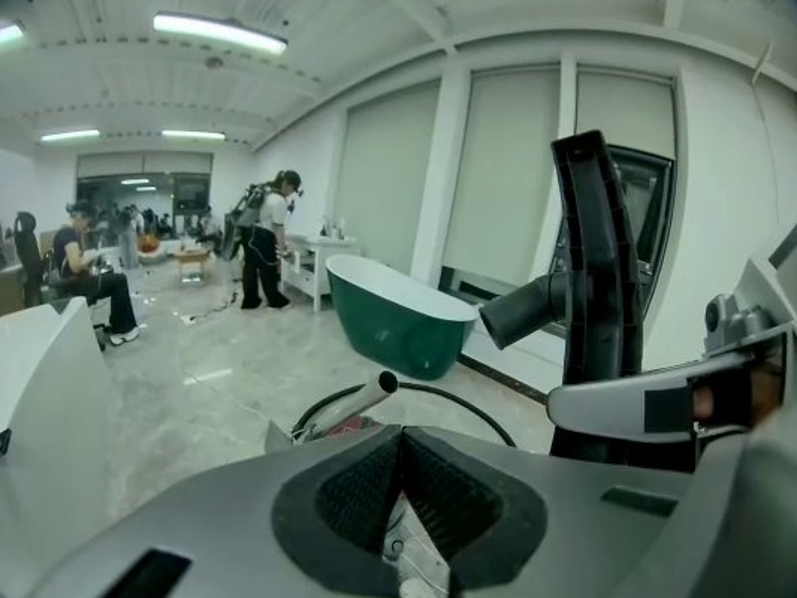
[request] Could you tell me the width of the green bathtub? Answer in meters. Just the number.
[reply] 1.02
